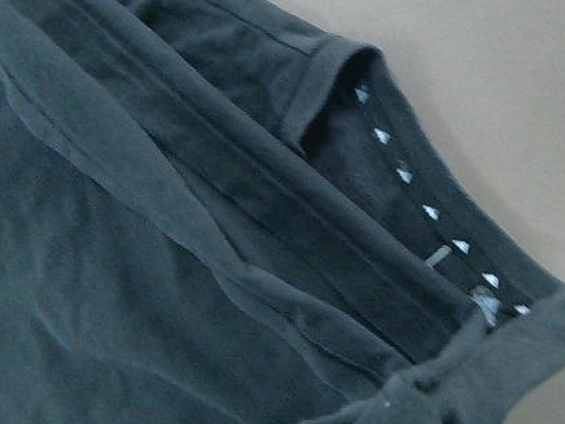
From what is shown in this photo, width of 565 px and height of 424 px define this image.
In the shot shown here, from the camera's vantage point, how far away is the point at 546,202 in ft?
0.90

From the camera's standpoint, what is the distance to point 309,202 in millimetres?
282

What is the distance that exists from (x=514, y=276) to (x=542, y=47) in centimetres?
10.1

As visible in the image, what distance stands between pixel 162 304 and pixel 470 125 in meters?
0.16

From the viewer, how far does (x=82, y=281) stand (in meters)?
0.32

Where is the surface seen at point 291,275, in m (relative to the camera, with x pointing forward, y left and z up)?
(0.283, -0.004, -0.027)

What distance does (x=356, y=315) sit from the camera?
0.28 m

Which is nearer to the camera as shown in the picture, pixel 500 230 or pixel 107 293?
pixel 500 230

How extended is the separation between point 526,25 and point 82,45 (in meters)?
0.20

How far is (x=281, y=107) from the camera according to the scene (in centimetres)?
29.3

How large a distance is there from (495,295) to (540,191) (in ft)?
0.17

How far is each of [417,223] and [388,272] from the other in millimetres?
27

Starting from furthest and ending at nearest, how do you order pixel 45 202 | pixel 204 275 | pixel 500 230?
pixel 45 202
pixel 204 275
pixel 500 230

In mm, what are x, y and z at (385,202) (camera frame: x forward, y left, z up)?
(285, -46, 4)

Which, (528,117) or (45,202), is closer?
(528,117)

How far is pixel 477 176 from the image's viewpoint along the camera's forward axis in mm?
281

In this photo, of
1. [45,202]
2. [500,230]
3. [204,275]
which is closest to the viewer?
[500,230]

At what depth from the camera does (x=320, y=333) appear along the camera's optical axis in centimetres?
27.3

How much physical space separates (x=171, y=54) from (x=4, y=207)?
118 millimetres

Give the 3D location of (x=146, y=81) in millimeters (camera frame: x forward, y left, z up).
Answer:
(299, 63, 60)

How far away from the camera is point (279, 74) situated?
29.3 cm

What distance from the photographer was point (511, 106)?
27.4cm

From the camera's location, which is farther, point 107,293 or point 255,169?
point 107,293
